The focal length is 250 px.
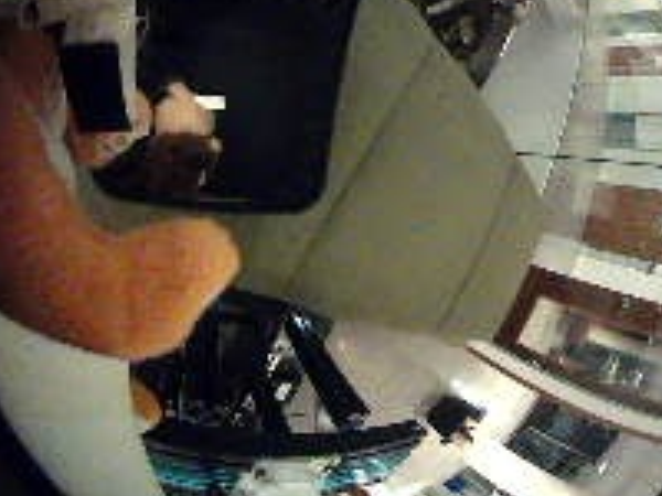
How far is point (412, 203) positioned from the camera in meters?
0.584

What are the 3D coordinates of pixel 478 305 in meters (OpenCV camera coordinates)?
(0.583, 0.268, 0.912)

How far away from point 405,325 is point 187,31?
34.31 inches

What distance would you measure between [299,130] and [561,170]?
2.815m

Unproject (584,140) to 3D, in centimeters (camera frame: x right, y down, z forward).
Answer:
(267.4, -98.5, 155.7)

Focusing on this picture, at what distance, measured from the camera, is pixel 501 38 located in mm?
2989

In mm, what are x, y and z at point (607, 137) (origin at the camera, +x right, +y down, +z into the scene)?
(2821, -952, 1325)

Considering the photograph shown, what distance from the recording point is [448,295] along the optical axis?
0.786 meters

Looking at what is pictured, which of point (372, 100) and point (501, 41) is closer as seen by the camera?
point (372, 100)

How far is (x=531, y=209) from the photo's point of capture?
2.938 feet

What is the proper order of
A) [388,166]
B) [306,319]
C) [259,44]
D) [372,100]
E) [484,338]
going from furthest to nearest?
[484,338] → [306,319] → [388,166] → [372,100] → [259,44]

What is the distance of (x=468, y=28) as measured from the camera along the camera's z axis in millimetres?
3287

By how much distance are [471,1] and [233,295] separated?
21.664 feet

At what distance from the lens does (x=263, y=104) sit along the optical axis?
0.377 m

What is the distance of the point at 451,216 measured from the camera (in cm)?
66.0

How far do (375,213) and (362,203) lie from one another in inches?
1.71

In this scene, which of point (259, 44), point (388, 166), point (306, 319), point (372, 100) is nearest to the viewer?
point (259, 44)

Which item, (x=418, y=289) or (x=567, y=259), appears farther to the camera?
(x=567, y=259)

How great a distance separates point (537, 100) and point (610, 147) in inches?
52.95

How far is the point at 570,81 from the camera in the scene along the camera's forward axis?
67.96 inches

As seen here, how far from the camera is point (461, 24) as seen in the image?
10.774 ft

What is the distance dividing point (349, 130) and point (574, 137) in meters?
3.003

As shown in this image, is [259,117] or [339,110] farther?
[339,110]
